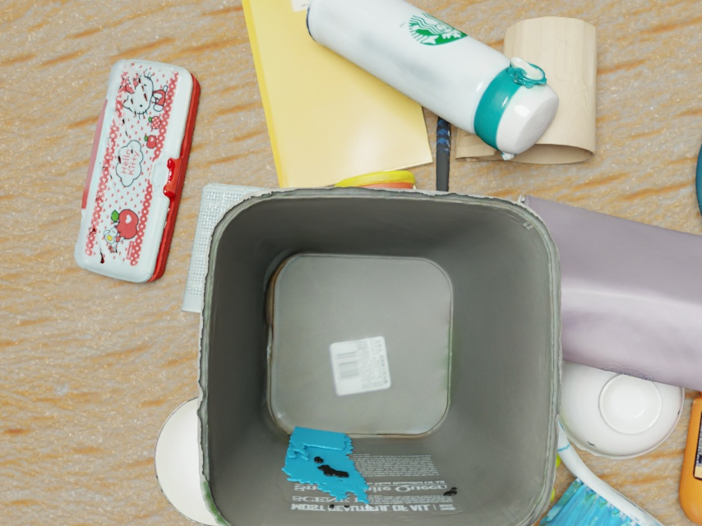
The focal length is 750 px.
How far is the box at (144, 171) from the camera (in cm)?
69.3
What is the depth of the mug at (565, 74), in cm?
64.6
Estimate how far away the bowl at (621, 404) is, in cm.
64.1
